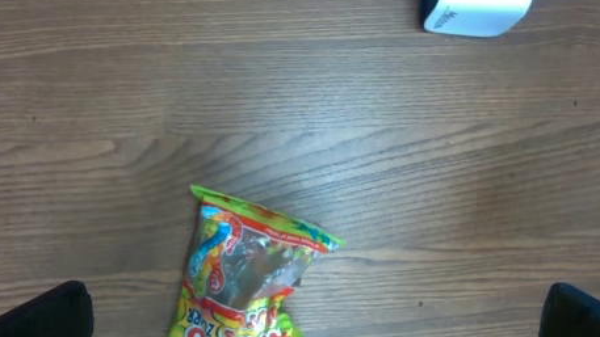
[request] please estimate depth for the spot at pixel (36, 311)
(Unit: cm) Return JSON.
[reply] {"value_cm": 7.7}
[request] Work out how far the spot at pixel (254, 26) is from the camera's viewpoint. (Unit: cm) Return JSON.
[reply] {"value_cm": 41.8}
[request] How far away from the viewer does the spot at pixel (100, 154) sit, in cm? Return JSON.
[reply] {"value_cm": 40.0}
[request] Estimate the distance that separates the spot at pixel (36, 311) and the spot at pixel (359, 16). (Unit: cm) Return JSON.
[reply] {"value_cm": 41.0}
